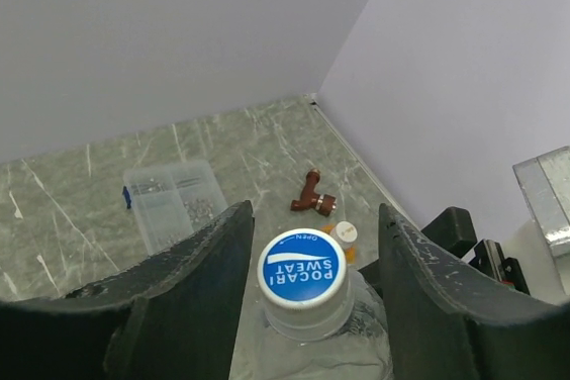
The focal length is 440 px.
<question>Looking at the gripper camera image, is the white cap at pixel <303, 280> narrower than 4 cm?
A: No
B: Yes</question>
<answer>B: Yes</answer>
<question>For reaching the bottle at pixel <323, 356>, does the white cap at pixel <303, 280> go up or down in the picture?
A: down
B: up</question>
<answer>A: down</answer>
